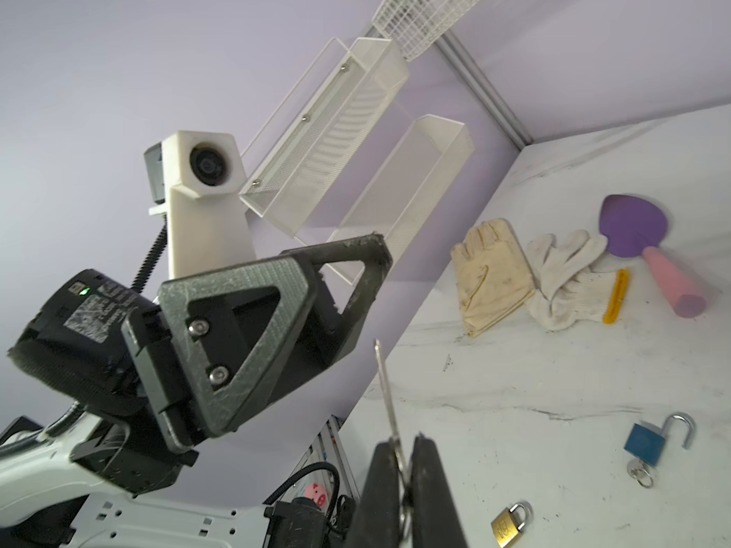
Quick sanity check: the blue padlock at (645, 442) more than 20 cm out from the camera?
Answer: yes
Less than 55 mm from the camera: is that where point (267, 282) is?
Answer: no
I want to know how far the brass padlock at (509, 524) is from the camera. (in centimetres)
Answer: approximately 35.2 cm
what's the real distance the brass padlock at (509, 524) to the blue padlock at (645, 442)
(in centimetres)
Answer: approximately 15.2 cm
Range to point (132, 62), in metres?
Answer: approximately 0.582 m
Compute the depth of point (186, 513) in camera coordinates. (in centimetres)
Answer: approximately 43.6 cm
